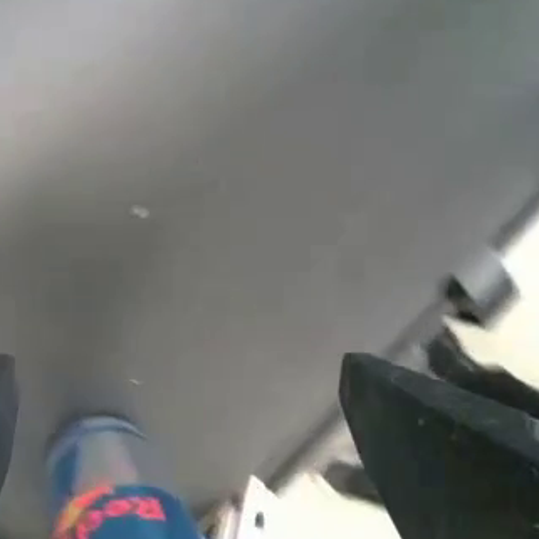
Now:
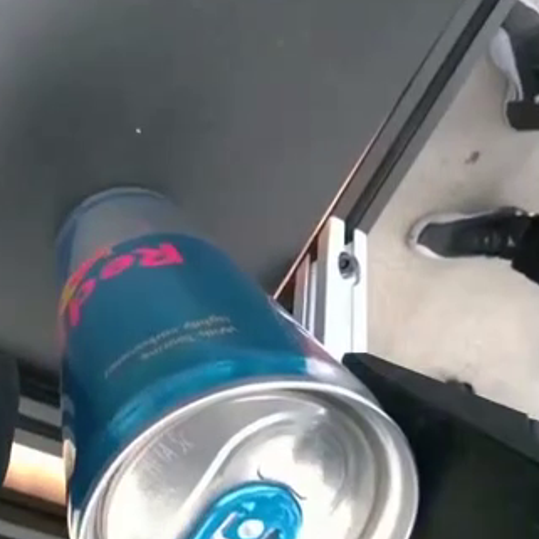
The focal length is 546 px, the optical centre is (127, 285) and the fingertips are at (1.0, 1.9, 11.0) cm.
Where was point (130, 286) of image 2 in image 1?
[129, 530]
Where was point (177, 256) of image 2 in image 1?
[160, 512]
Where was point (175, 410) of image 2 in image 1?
out of view
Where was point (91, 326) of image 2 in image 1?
out of view
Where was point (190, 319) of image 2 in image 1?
out of view
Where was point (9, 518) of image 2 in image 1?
out of view
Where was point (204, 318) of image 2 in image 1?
out of view
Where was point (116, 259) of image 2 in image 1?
[117, 501]
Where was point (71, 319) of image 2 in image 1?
out of view
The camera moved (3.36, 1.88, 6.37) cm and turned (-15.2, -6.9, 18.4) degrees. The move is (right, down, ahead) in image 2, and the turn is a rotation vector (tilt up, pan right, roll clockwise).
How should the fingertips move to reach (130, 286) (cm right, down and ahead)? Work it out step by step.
In image 1: (129, 530)
Lens distortion: small
With the camera's turn undone = (129, 530) rotated by (15.2, 6.9, -18.4) degrees = (242, 353)
Disparity in x = 242 - 130 = 112 px
Pixels from centre = 242 - 127 = 115 px
Depth = (focal length * move right - pixels from centre * move ahead) / disparity = (546 * 3.36 - 115 * 6.37) / 112 = (1834.56 - 732.55) / 112 = 1102.01 / 112 = 9.8 cm
Right of the camera = (x - centre x) * depth / focal length = (130 - 127) * 9.8 / 546 = 0.1 cm
Down from the camera = (y - centre y) * depth / focal length = (286 - 285) * 9.8 / 546 = 0.0 cm
Offset = (right, down, depth) - fingertips = (0.1, 0.0, 9.8) - (1.0, 1.9, 11.0) = (-0.9, -1.9, -1.2) cm
If I closed now, would that point be between the fingertips? no
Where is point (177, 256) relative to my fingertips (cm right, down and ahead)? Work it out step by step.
In image 1: (160, 512)
Lens distortion: small
With the camera's turn undone = (160, 512) rotated by (15.2, 6.9, -18.4) degrees = (266, 330)
Disparity in x = 266 - 177 = 89 px
Pixels from centre = 266 - 127 = 139 px
Depth = (focal length * move right - pixels from centre * move ahead) / disparity = (546 * 3.36 - 139 * 6.37) / 89 = (1834.56 - 885.43) / 89 = 949.13 / 89 = 10.7 cm
Right of the camera = (x - centre x) * depth / focal length = (177 - 127) * 10.7 / 546 = 1.0 cm
Down from the camera = (y - centre y) * depth / focal length = (256 - 285) * 10.7 / 546 = -0.6 cm
Offset = (right, down, depth) - fingertips = (1.0, -0.6, 10.7) - (1.0, 1.9, 11.0) = (0.0, -2.5, -0.3) cm
If I closed now, would that point be between the fingertips? no
